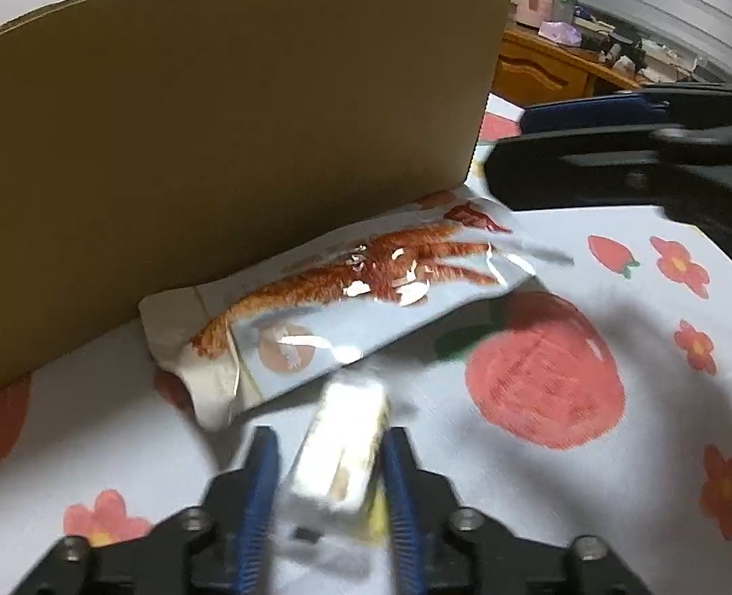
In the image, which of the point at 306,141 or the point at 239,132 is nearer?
the point at 239,132

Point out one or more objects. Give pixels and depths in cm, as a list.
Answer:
- tablecloth (574,459): 12.9 cm
- small pale bar (340,453): 10.7 cm

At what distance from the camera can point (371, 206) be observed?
0.199 m

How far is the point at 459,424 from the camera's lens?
0.135m

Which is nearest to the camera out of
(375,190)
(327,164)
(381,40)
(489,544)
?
(489,544)

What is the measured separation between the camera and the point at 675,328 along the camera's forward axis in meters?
0.181

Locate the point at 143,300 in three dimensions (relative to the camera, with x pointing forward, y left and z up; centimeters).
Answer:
(14.5, 8.6, 0.0)

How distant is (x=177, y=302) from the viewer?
0.148 metres

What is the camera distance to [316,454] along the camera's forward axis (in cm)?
10.6

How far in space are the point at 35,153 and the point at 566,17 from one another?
172.5cm

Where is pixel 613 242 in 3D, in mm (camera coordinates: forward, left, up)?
(223, -153, 37)

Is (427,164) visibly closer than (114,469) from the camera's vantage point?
No

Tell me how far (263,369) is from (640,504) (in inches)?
5.80

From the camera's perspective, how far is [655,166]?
6.8 centimetres

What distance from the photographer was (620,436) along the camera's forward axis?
136 mm

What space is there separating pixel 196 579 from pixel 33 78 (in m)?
0.122

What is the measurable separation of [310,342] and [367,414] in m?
0.033

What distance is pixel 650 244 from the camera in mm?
231
